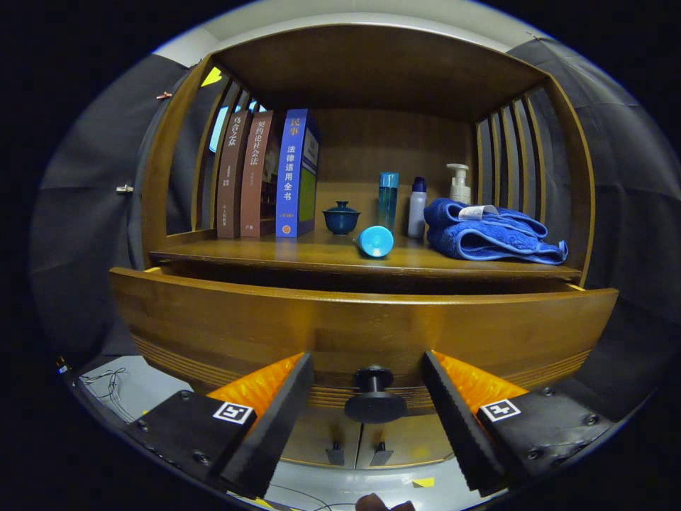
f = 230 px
the folded blue towel at x=489, y=233 z distance from camera: 22.2 cm
the wooden drawer at x=362, y=322 distance to camera: 13.3 cm
the wooden countertop at x=262, y=256 depth estimate: 21.8 cm
the dark lidded teacup at x=341, y=218 camera depth: 41.6 cm
the light blue cup at x=375, y=241/the point at x=370, y=115 farther from lens: The point at x=370, y=115
the point at x=373, y=377 depth estimate: 13.1 cm
distance from camera to the point at x=554, y=201: 56.1 cm
farther from camera (the point at x=438, y=283 vs the point at x=238, y=214): The point at x=238, y=214
